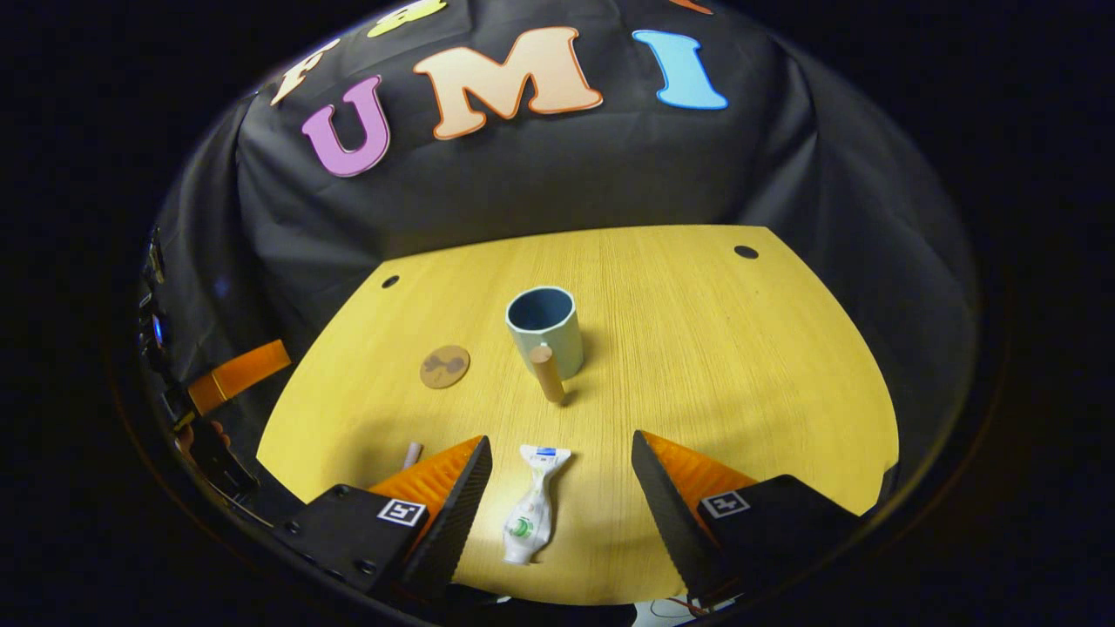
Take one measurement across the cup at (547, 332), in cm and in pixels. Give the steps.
Physical size: about 7.0 cm
Edge pixels: (513, 339), (579, 327)
Size in the image = sqrt((579 - 513)^2 + (339 - 327)^2) = 67 px
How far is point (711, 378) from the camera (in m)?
0.295
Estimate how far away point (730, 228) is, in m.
0.586
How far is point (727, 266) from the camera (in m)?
0.462
